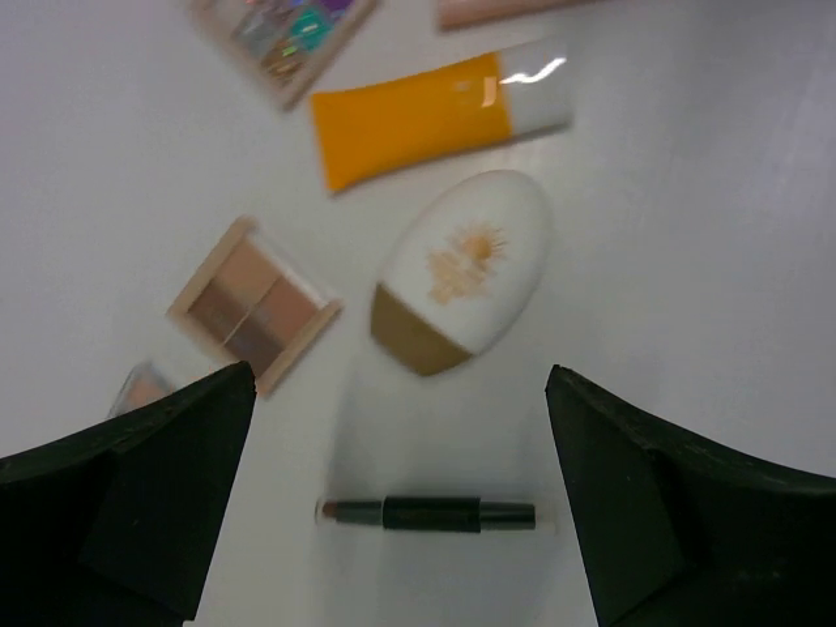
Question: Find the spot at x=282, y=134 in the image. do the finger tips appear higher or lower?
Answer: lower

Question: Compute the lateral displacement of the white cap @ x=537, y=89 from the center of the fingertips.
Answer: right: 5.7 centimeters

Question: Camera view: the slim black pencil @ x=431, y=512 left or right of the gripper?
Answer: right

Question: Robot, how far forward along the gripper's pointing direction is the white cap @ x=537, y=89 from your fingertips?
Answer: 13.1 centimeters

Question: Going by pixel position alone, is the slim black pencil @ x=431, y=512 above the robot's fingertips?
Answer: no

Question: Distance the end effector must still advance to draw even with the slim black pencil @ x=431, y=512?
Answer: 0.6 centimeters

